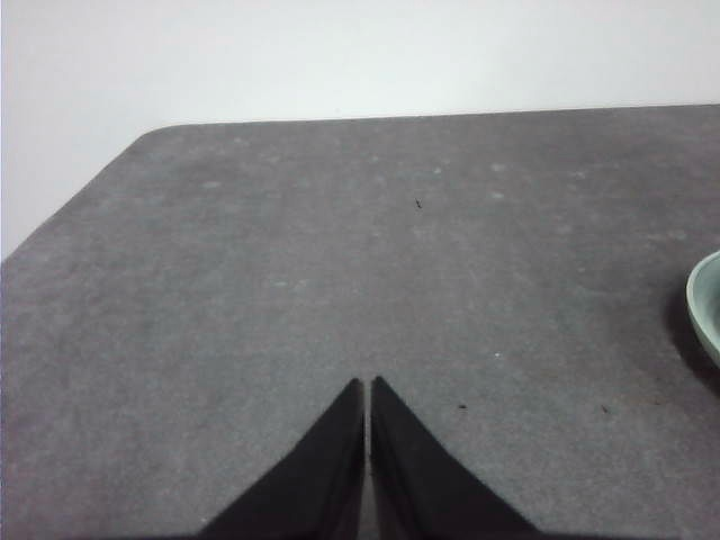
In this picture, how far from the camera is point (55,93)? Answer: I'd say 0.669 m.
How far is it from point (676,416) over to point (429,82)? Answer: About 0.533 m apart.
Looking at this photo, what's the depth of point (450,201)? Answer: 0.475 m.
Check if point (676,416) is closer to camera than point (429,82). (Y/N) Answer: Y.
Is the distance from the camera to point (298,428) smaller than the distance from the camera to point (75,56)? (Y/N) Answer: Y.
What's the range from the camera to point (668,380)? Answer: Approximately 0.280 m.
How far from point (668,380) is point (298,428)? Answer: Looks like 0.201 m.
